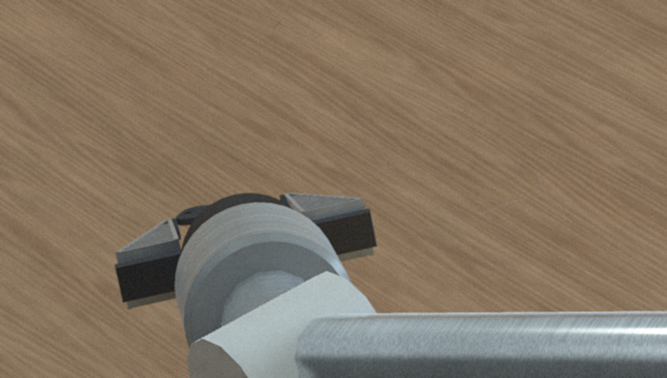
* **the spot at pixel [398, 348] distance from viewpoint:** 0.8 metres
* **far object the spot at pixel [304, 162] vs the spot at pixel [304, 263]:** The spot at pixel [304, 162]
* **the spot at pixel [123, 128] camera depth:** 1.7 metres
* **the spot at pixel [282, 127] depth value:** 1.7 metres
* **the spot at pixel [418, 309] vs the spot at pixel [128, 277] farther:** The spot at pixel [418, 309]
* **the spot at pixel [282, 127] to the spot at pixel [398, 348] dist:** 0.9 metres
